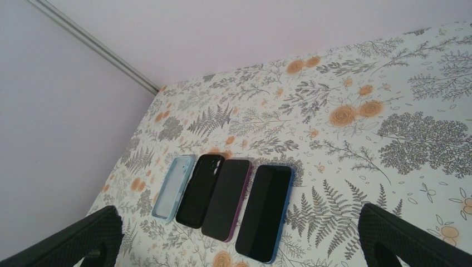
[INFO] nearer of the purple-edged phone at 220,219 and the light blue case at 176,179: purple-edged phone
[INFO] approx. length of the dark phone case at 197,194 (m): 0.152
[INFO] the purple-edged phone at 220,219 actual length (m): 0.144
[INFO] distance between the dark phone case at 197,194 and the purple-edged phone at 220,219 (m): 0.093
